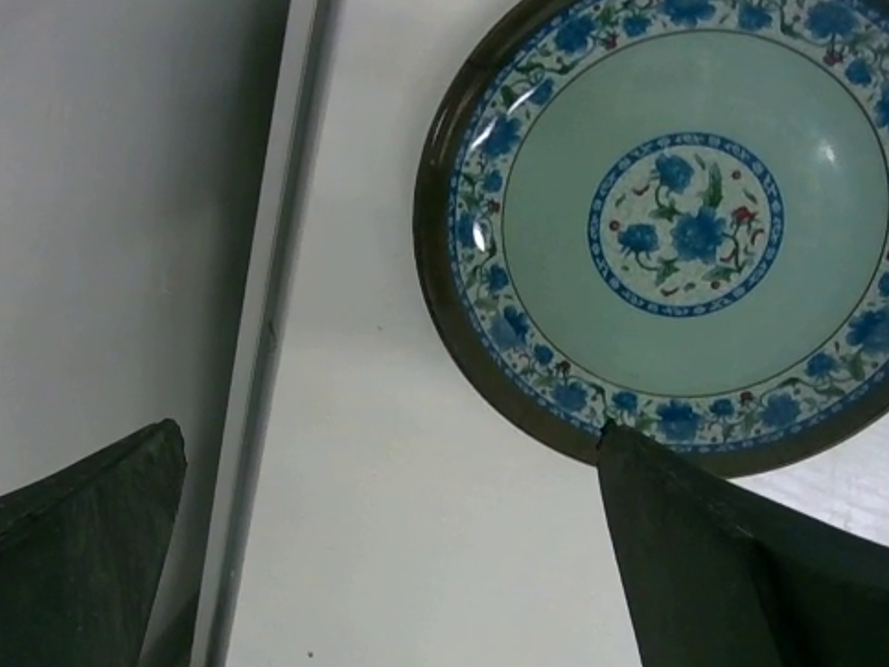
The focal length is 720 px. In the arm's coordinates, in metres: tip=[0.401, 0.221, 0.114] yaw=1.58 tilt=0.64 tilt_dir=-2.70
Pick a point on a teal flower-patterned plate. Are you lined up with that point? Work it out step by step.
Teal flower-patterned plate: pixel (705, 205)
Spot straight below the gripper: (481, 327)
Error right in the picture ≈ 0.064 m
Error up in the picture ≈ 0.039 m
Picture right, in the arm's axes = (cos(yaw), sin(yaw)) = (cos(1.58), sin(1.58)) = (-0.009, 1.000)
Picture up, in the arm's axes = (-sin(yaw), cos(yaw)) = (-1.000, -0.009)
Move = error right · picture right + error up · picture up = 0.064 · (-0.009, 1.000) + 0.039 · (-1.000, -0.009) = (-0.040, 0.064) m
New position = tip + move = (0.401, 0.221) + (-0.040, 0.064) = (0.361, 0.285) m
Length of the move = √((-0.040)² + 0.064²) = 0.075 m
Lined up (within 0.02 m)? 0.075 ≥ 0.02, so no
